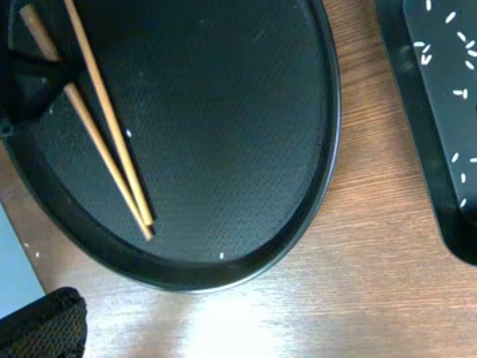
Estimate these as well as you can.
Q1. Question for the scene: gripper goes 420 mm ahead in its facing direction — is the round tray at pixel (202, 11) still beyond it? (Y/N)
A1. N.

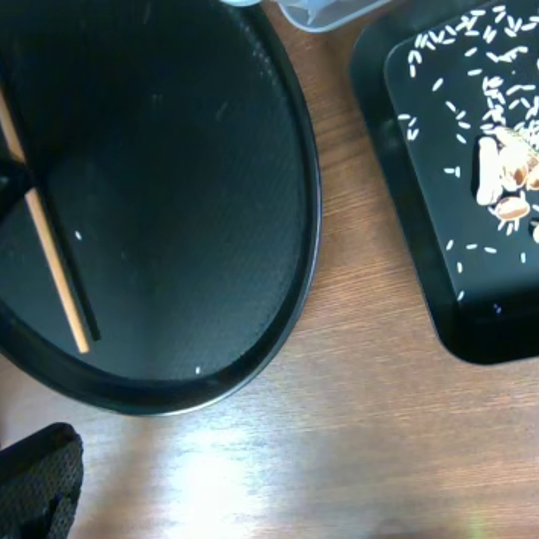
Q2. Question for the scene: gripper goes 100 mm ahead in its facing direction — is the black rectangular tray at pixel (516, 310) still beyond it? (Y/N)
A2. Y.

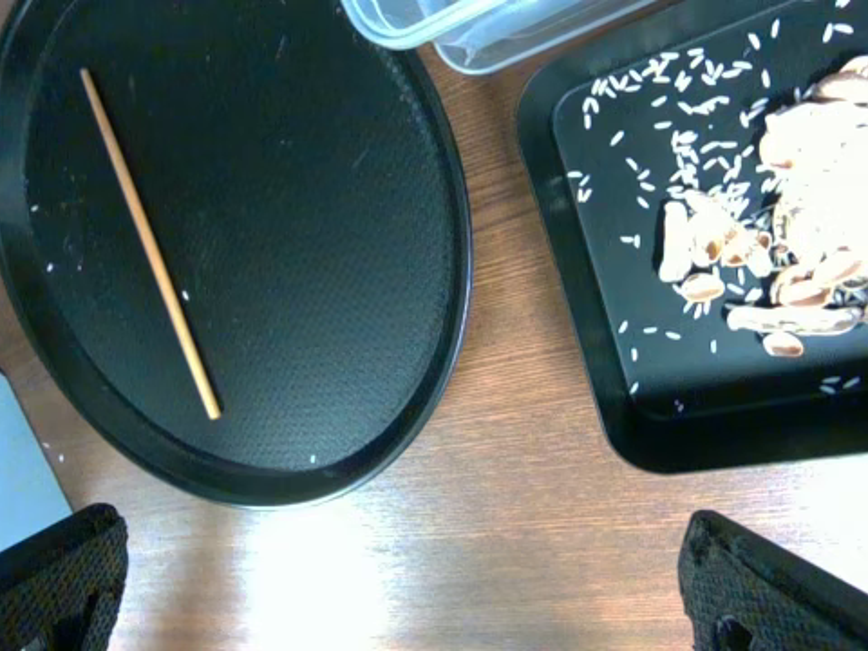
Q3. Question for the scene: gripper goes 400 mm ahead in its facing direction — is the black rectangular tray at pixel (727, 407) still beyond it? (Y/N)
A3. N.

